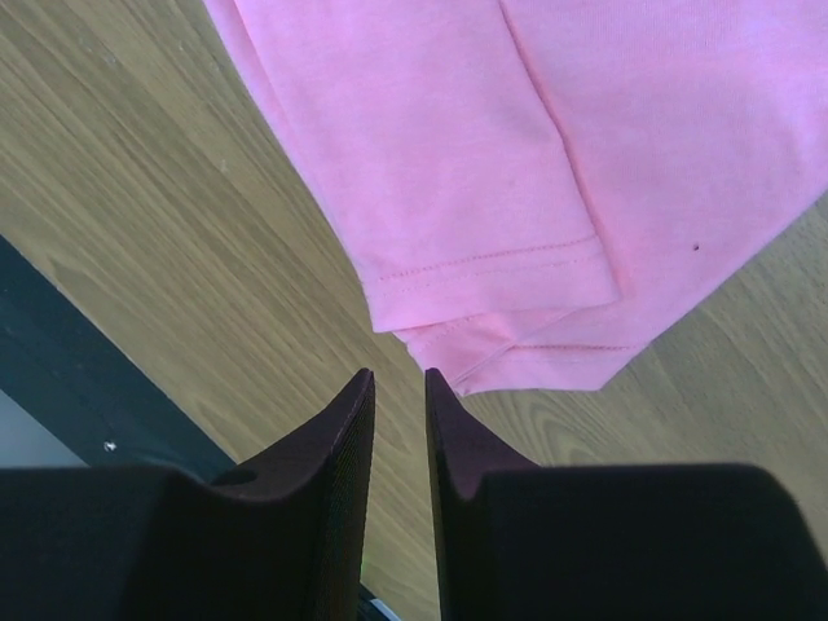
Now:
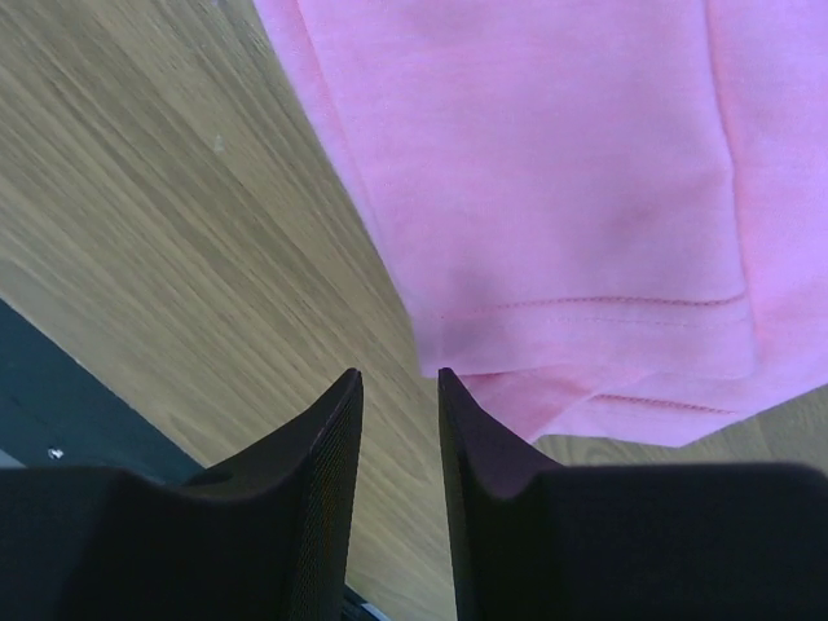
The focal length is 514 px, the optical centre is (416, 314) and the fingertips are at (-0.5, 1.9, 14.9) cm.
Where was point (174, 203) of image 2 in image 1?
[195, 214]
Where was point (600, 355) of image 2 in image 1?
[506, 301]
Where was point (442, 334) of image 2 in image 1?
[384, 294]
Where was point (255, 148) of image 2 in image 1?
[248, 166]
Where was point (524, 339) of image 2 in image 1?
[447, 294]
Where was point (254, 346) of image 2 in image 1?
[258, 329]
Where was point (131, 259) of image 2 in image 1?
[167, 263]
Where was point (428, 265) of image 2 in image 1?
[368, 240]
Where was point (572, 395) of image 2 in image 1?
[494, 342]
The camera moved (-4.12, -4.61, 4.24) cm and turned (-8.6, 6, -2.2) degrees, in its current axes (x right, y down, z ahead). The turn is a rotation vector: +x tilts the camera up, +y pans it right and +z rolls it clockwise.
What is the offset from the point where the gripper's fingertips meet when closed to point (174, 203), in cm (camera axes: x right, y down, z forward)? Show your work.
Match in image 1: (195, 214)
Lens distortion: small
Corrected for the turn = (195, 214) rotated by (8.6, -6, 2.2) degrees = (122, 112)
Shift in y = 112 - 203 = -91 px
Pixels from centre = 112 - 314 = -202 px
Depth = (focal length · move down - pixels from centre · move ahead) / shift = (514 · (-4.61) - (-202) · 4.24) / (-91) = (-2369.54 - (-856.48)) / (-91) = -1513.06 / (-91) = 16.6 cm
Right of the camera = (x - centre x) · depth / focal length = (174 - 416) · 16.6 / 514 = -7.8 cm
Down from the camera = (y - centre y) · depth / focal length = (203 - 314) · 16.6 / 514 = -3.6 cm
Offset = (right, down, depth) - fingertips = (-7.8, -3.6, 16.6) - (-0.5, 1.9, 14.9) = (-7.3, -5.5, 1.7) cm
If I closed now, would that point be between the fingertips? no
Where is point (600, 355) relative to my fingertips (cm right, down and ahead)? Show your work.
Match in image 1: (506, 301)
Lens distortion: small
Corrected for the turn = (506, 301) rotated by (8.6, -6, 2.2) degrees = (454, 226)
Shift in x = 454 - 600 = -146 px
Pixels from centre = 454 - 416 = 38 px
Depth = (focal length · move right - pixels from centre · move ahead) / shift = (514 · (-4.12) - 38 · 4.24) / (-146) = (-2117.68 - 161.12) / (-146) = -2278.8 / (-146) = 15.6 cm
Right of the camera = (x - centre x) · depth / focal length = (600 - 416) · 15.6 / 514 = 5.6 cm
Down from the camera = (y - centre y) · depth / focal length = (355 - 314) · 15.6 / 514 = 1.2 cm
Offset = (right, down, depth) - fingertips = (5.6, 1.2, 15.6) - (-0.5, 1.9, 14.9) = (6.1, -0.7, 0.7) cm
If I closed now, would that point be between the fingertips? no
